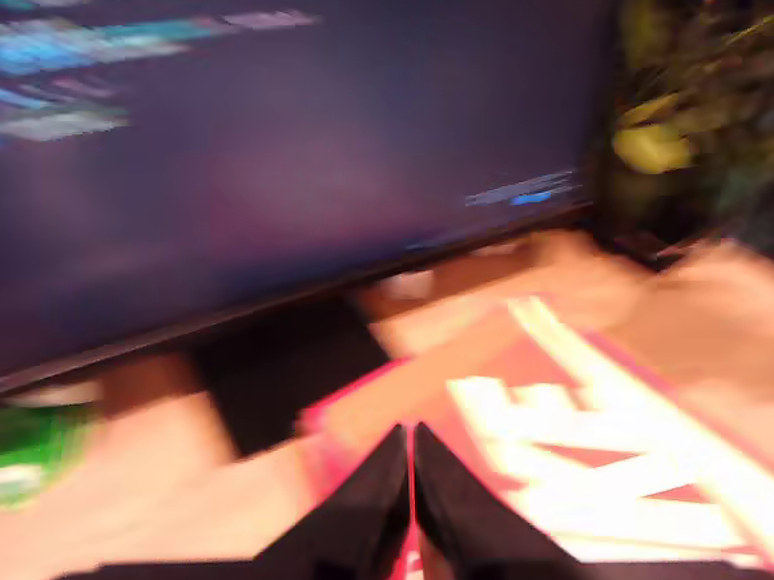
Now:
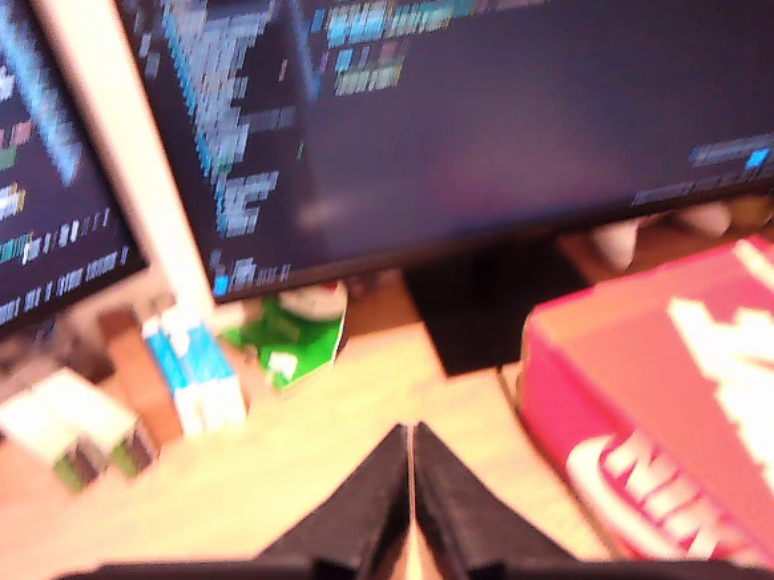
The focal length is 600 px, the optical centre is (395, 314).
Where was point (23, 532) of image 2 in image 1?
out of view
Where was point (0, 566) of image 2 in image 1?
out of view
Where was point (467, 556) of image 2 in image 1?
on the gripper
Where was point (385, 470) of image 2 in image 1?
on the gripper
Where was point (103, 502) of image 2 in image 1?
out of view
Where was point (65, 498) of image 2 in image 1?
out of view
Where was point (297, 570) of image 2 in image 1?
on the gripper
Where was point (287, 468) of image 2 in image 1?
out of view
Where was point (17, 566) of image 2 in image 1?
out of view
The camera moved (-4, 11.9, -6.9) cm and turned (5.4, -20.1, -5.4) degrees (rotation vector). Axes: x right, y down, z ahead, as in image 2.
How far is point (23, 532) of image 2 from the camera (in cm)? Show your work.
Same point in image 1: out of view, so can't triangulate
Depth by eye: about 43.6 cm
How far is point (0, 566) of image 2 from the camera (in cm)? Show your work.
Same point in image 1: out of view, so can't triangulate
Depth by eye: about 41.6 cm
